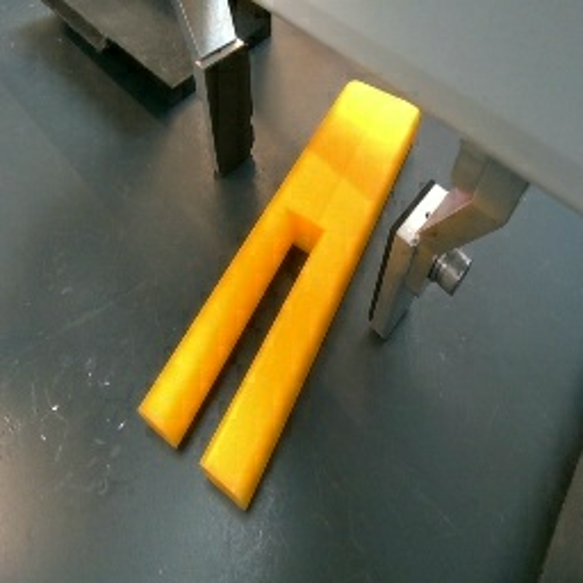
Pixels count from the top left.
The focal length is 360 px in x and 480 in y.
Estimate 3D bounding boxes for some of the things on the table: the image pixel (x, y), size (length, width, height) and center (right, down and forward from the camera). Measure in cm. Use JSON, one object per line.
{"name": "yellow forked plastic block", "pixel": [335, 192], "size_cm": [14.6, 3.9, 1.5], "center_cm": [0.8, -1.3, 14.0]}

